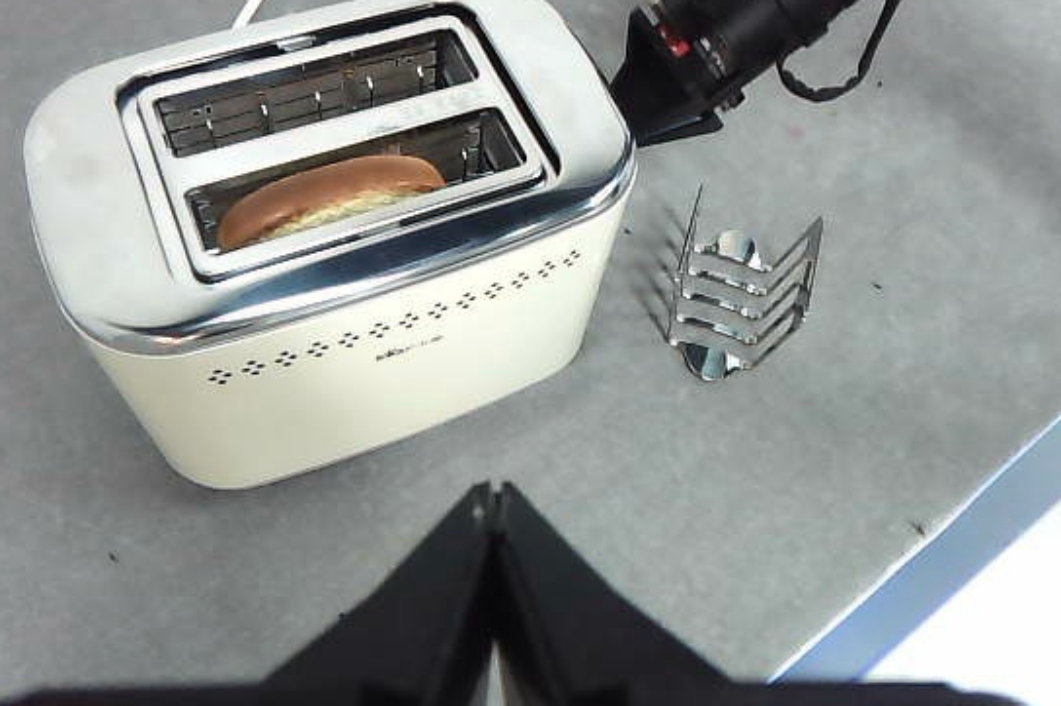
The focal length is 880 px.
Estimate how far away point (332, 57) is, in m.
0.400
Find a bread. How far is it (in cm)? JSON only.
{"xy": [350, 186], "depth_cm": 35.4}
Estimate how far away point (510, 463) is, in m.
0.500
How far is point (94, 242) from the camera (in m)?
0.340
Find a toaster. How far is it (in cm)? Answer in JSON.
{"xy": [272, 359], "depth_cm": 35.5}
